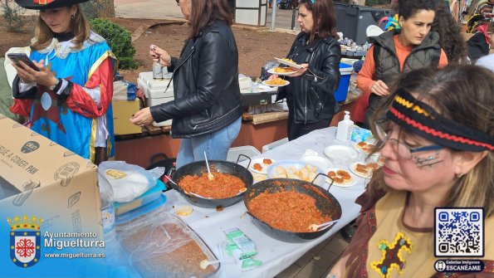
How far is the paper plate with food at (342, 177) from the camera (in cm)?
238.3
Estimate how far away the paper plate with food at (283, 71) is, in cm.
332.0
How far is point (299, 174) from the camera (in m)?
2.350
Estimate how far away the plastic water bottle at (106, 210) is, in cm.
139.3
